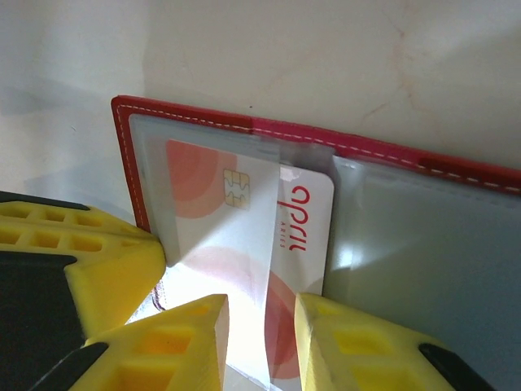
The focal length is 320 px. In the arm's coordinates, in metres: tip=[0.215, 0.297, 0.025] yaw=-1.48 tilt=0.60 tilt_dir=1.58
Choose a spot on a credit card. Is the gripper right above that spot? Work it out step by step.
Credit card: at (244, 220)
Spot straight below the gripper: (277, 294)
Gap right in the image ≈ -0.012 m
Gap up in the image ≈ 0.022 m
Image right, in the arm's axes = (cos(yaw), sin(yaw)) = (cos(-1.48), sin(-1.48)) = (0.091, -0.996)
Image up, in the arm's axes = (-sin(yaw), cos(yaw)) = (0.996, 0.091)
Move = gap right × image right + gap up × image up = -0.012 × (0.091, -0.996) + 0.022 × (0.996, 0.091) = (0.021, 0.014) m
New position = tip + move = (0.215, 0.297) + (0.021, 0.014) = (0.236, 0.311) m
Distance to move = √(0.021² + 0.014²) = 0.025 m
Lined up (within 0.02 m)? 0.025 ≥ 0.02, so no
